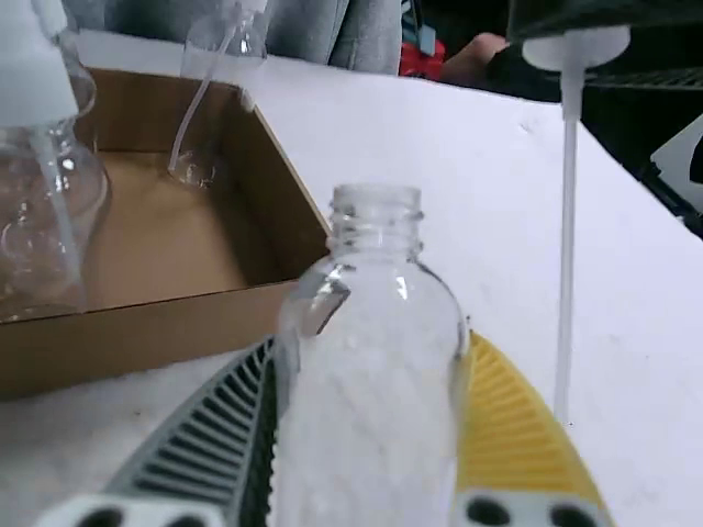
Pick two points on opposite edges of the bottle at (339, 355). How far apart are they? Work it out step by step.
Actual size ≈ 4.0 cm
Edge pixels: (275, 355), (459, 357)
Size in the image = √((459 - 275)² + (357 - 355)²) = 184 px
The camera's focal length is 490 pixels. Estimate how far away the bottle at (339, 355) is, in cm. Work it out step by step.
Depth = focal length · actual size / size in the image = 490 · 4.0 / 184 = 10.7 cm
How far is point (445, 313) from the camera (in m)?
0.104
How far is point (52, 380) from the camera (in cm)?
21.4
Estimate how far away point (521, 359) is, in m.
0.336
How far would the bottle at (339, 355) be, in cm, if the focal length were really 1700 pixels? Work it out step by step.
Depth = focal length · actual size / size in the image = 1700 · 4.0 / 184 = 37.0 cm
